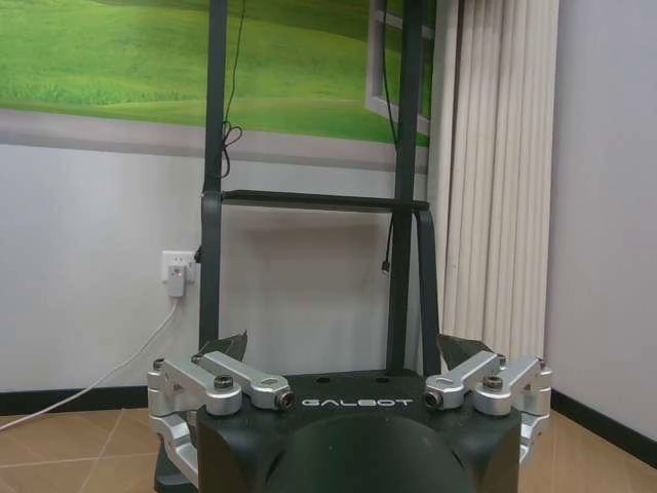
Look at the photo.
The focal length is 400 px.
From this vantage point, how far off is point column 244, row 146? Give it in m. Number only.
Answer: 1.125
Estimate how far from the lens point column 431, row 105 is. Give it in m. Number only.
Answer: 1.196
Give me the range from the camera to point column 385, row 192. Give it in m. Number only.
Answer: 1.224
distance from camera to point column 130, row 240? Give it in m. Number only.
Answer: 1.071
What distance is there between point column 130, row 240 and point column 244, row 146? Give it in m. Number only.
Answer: 0.401
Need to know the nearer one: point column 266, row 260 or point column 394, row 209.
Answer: point column 394, row 209
